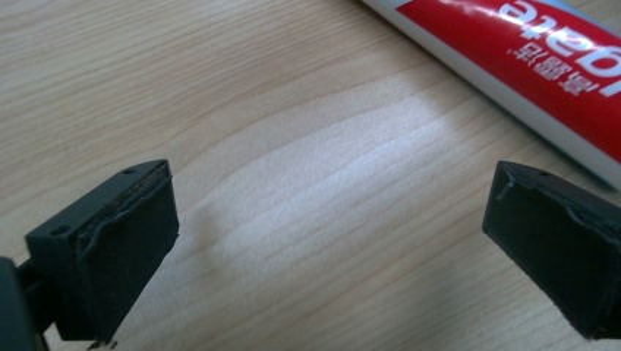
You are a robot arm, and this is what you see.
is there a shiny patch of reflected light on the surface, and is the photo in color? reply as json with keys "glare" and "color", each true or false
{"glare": true, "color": true}
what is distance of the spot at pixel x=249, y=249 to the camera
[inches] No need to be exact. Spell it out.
four inches
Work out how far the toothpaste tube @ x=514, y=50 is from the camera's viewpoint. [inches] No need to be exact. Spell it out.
four inches
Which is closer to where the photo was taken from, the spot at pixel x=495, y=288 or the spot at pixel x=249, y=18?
the spot at pixel x=495, y=288
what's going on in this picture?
two dark gripper fingers are held apart over a light wood-grain surface, with part of a red and white tube with white lettering at the top right.
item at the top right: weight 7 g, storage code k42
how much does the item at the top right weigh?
it weighs 7 g.
